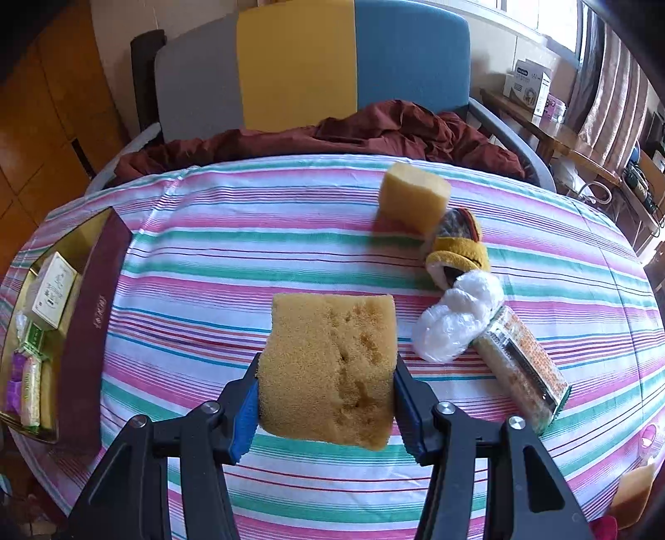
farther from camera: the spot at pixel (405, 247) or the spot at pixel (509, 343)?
The spot at pixel (405, 247)
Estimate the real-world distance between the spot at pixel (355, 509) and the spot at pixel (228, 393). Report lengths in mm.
118 millimeters
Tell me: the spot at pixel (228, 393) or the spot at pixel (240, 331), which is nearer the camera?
The spot at pixel (228, 393)
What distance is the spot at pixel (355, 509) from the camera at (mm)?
116 millimeters
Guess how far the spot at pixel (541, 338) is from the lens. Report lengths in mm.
170 millimeters
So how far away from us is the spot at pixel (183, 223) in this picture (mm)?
262 millimeters
